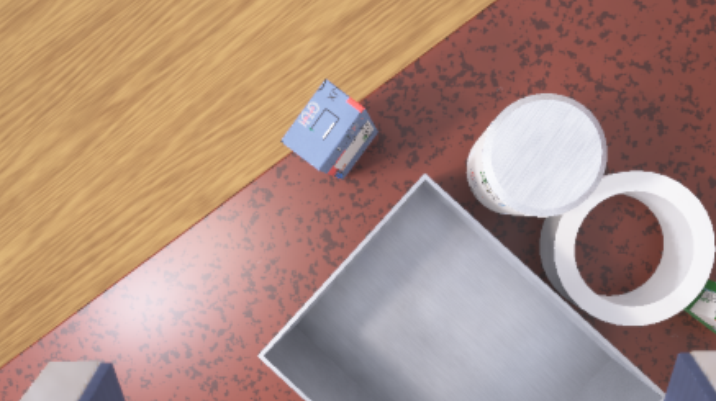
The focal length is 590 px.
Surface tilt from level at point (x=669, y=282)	89°
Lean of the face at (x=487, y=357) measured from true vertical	90°
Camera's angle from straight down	6°
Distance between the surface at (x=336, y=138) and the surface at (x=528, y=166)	10.8 cm
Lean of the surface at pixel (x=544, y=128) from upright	90°
